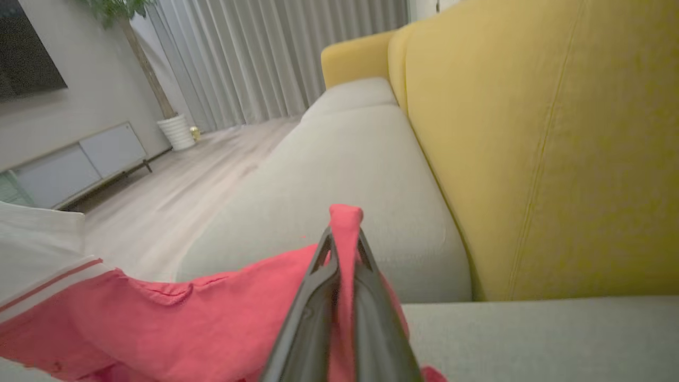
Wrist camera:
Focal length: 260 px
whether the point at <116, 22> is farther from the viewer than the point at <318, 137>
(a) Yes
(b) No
a
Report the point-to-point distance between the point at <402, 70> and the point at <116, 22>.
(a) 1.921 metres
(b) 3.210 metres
b
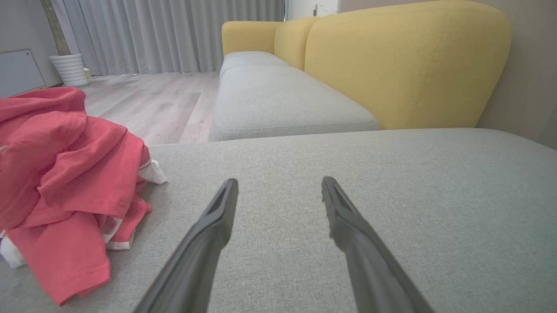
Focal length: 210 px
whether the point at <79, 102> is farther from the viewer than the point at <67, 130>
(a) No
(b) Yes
b
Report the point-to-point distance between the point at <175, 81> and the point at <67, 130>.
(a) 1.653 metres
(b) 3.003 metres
b
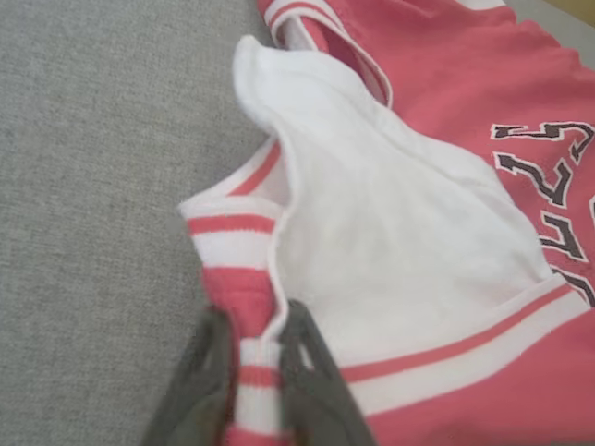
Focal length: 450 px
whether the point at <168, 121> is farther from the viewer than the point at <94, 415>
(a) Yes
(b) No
a
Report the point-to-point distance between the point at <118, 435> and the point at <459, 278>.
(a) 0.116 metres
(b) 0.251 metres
a
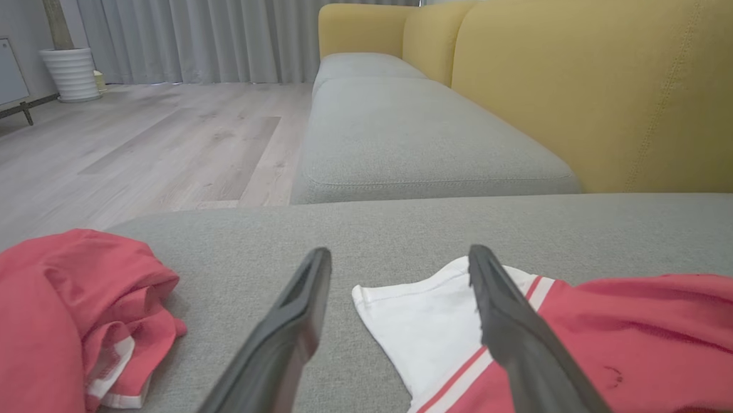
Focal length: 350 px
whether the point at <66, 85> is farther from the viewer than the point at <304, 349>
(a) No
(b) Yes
b
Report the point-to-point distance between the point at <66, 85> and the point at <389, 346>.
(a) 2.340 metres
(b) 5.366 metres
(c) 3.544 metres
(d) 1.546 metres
c
